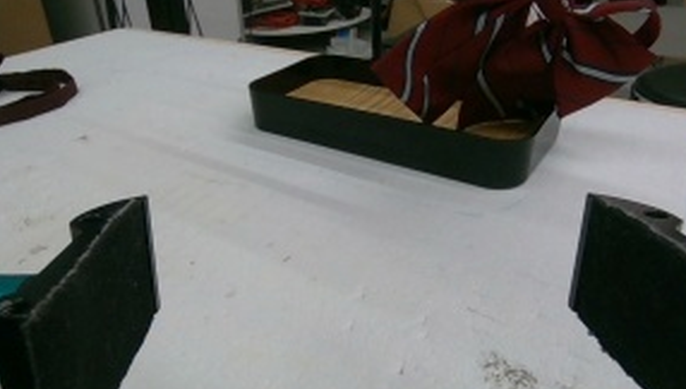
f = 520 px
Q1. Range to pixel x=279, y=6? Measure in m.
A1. 2.810m

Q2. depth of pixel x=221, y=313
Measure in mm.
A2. 212mm

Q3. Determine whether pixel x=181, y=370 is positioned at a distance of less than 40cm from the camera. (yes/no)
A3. yes

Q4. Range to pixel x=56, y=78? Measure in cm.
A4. 46.8cm

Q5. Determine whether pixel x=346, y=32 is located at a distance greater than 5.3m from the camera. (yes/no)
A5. no

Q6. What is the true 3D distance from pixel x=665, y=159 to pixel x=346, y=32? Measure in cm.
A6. 267.2cm

